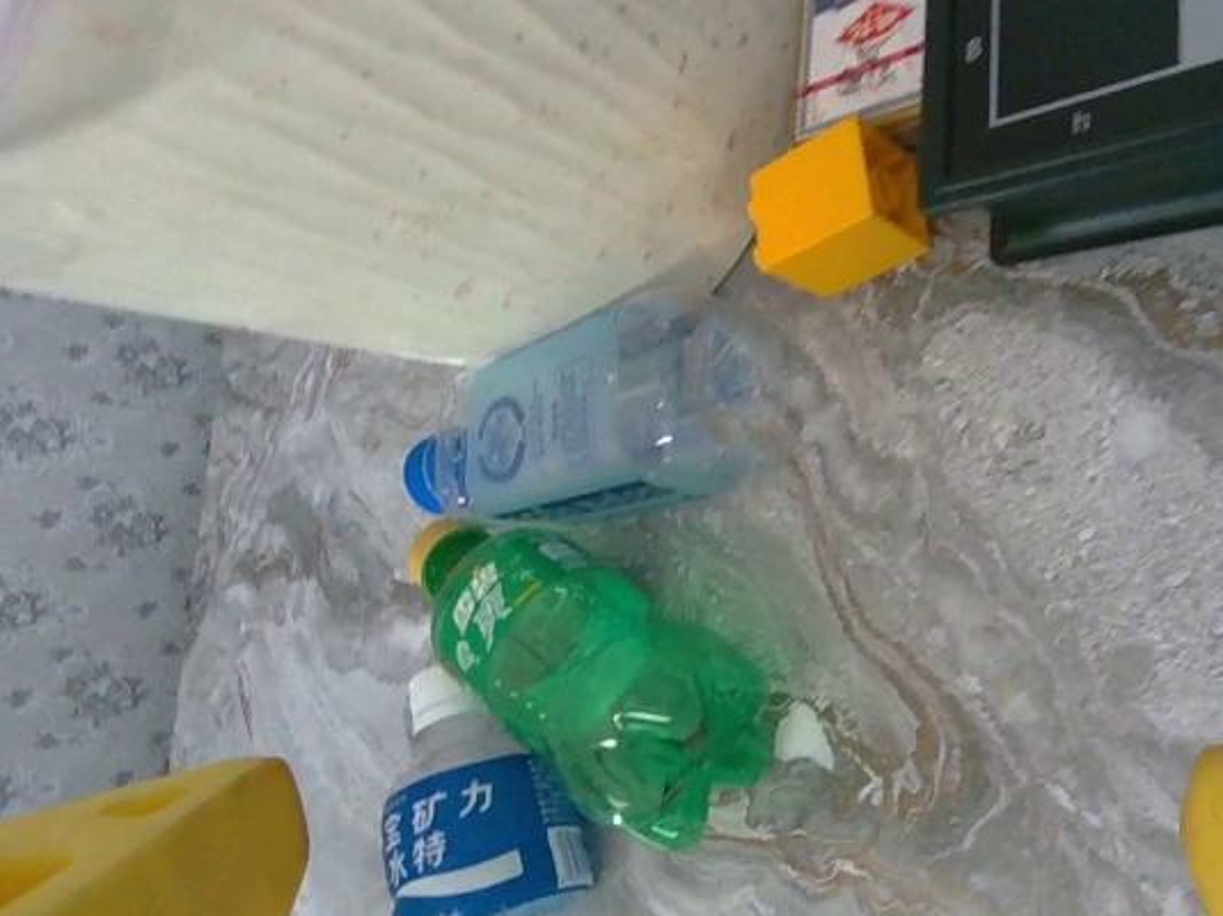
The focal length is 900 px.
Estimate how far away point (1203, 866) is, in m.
0.091
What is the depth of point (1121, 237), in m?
0.217
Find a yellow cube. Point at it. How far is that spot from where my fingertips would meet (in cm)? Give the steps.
Where the fingertips would meet: pixel (746, 797), depth: about 9.3 cm
Yellow cube: pixel (837, 216), depth: about 24.1 cm
Forward = object depth - fingertip depth = 24.1 - 9.3 = 14.8 cm
Right of the fingertips: about 2.6 cm
Down from the fingertips: about -10.1 cm
Straight-line distance = sqrt(forward^2 + right^2 + down^2) = sqrt(14.8^2 + 2.6^2 + (-10.1)^2) = 18.1 cm
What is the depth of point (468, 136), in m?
0.220
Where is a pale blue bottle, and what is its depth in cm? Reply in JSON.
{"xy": [644, 406], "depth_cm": 24.7}
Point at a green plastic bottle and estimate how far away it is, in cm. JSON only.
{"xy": [649, 711], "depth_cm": 23.4}
